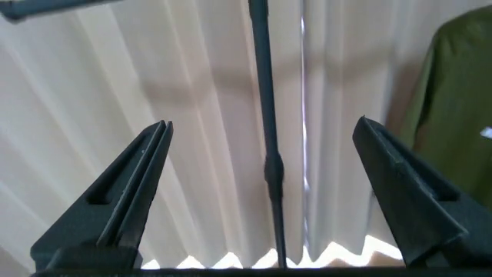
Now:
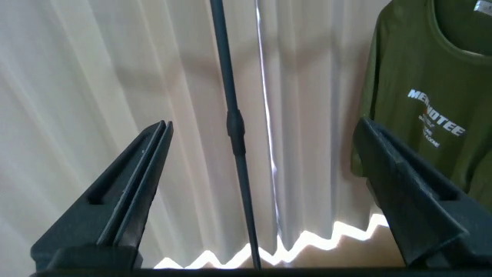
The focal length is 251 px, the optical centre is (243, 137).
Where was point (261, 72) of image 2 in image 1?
[301, 88]
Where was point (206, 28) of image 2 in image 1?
[241, 38]
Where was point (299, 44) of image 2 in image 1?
[348, 57]
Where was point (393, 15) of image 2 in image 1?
[482, 34]
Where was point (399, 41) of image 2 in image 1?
[484, 66]
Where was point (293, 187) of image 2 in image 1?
[325, 203]
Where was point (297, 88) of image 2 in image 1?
[340, 105]
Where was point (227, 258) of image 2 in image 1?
[250, 263]
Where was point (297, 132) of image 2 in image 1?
[335, 150]
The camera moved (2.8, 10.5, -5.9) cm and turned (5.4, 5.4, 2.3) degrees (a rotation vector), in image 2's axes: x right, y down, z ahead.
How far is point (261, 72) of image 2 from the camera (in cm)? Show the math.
Match in image 1: (301, 88)
Lens distortion: small
With the camera's turn undone = (301, 88) rotated by (-5.4, -5.4, -2.3) degrees = (274, 111)
Shift in y = 111 - 72 = 39 px
Pixels from centre = 111 - 137 = -26 px
Depth = (focal length × move down - pixels from centre × move ahead) / shift = (251 × 10.5 - (-26) × (-5.9)) / 39 = (2635.5 - 153.4) / 39 = 2482.1 / 39 = 63.6 cm
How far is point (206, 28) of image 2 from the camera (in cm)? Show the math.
Match in image 1: (241, 38)
Lens distortion: small
With the camera's turn undone = (241, 38) rotated by (-5.4, -5.4, -2.3) degrees = (214, 65)
Shift in y = 65 - 28 = 37 px
Pixels from centre = 65 - 137 = -72 px
Depth = (focal length × move down - pixels from centre × move ahead) / shift = (251 × 10.5 - (-72) × (-5.9)) / 37 = (2635.5 - 424.8) / 37 = 2210.7 / 37 = 59.7 cm
